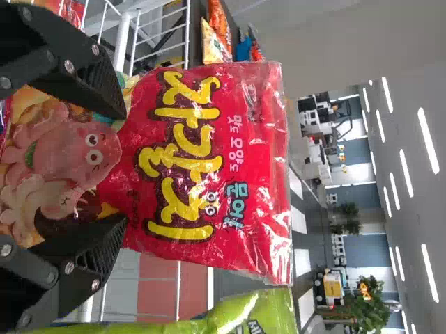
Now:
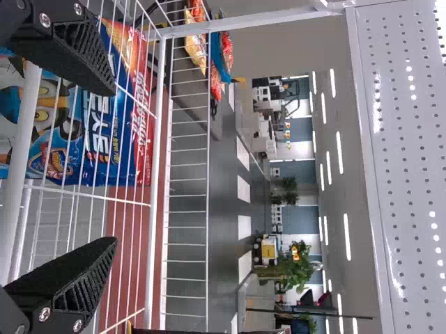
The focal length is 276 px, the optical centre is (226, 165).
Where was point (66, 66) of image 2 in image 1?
moved
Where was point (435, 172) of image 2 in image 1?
out of view
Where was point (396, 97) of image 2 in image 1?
out of view
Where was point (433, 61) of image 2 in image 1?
out of view
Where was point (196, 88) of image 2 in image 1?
hidden
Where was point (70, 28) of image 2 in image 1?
moved
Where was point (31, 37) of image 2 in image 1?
on the gripper
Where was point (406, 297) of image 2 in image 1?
out of view
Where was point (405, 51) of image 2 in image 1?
out of view
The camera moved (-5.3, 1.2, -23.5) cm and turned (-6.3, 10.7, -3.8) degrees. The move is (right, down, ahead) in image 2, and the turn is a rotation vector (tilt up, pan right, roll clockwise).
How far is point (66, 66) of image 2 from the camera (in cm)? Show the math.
Same point in image 1: it moved, so can't triangulate
Depth by eye: about 12.8 cm
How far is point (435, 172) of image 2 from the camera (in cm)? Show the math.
Same point in image 1: out of view, so can't triangulate
Depth by eye: about 37.2 cm
